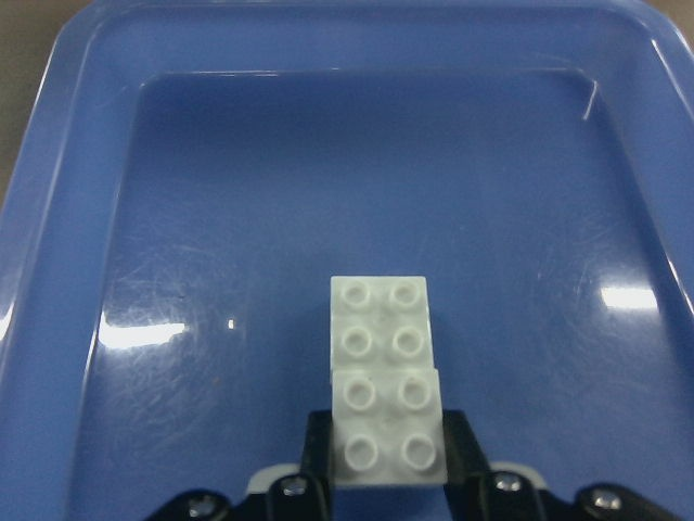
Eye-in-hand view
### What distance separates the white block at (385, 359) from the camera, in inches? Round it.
About 6 in

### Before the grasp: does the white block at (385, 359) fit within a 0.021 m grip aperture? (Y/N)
N

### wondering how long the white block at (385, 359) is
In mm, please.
About 63 mm

